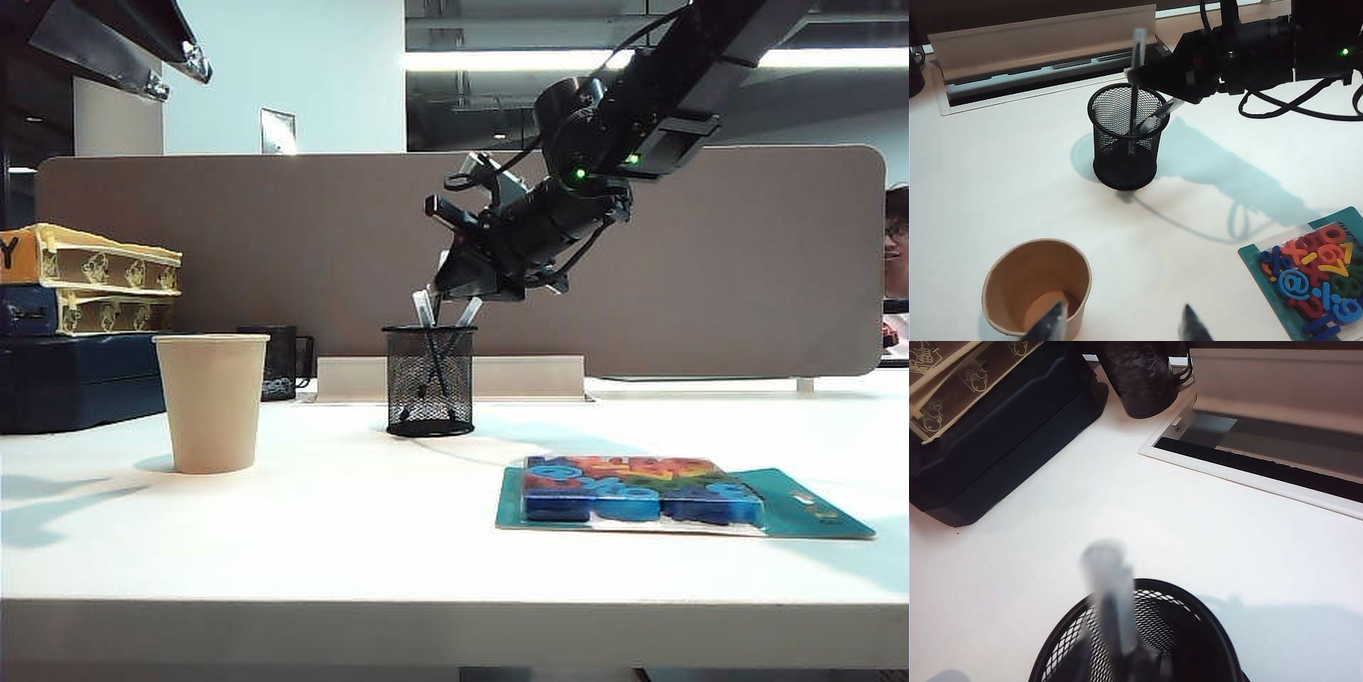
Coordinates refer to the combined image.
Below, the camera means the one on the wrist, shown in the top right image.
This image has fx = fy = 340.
1. What's the lateral misalignment of the paper cup near (1036, 293) relative to the jaws? Answer in a sentence.
My estimate is 10.4 cm to the left.
2. The distance from the gripper fingertips to the pen near (1133, 83) is what? Tell me briefly.
About 28.7 cm straight-line.
3. The paper cup near (1036, 293): still ahead of the fingertips after they advance 10 cm in the direction they face?
yes
